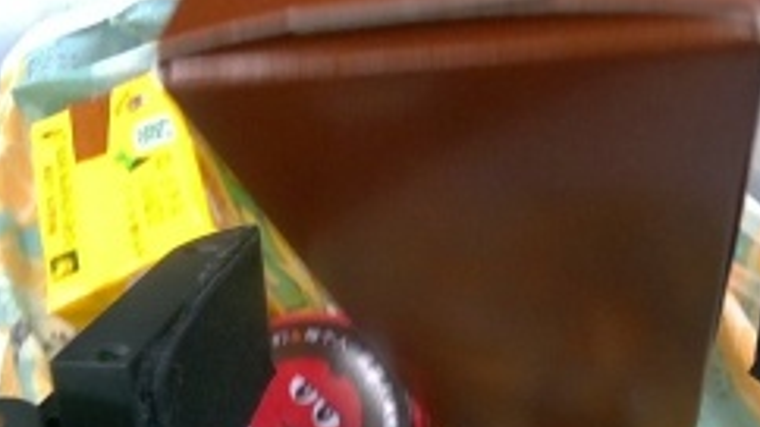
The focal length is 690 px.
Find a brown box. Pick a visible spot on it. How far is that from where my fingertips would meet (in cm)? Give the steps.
Where the fingertips would meet: pixel (530, 284), depth ≈ 11.2 cm
Brown box: pixel (466, 39), depth ≈ 5.9 cm
Ahead = object depth − fingertip depth = 5.9 − 11.2 = -5.3 cm
Right of the fingertips ≈ -1.0 cm
Down from the fingertips ≈ -2.4 cm
Total distance = √(ahead² + right² + down²) = √((-5.3)² + (-1.0)² + (-2.4)²) = 5.9 cm
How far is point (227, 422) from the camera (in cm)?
8.5
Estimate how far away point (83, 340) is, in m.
0.07
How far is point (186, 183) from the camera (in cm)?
15.7
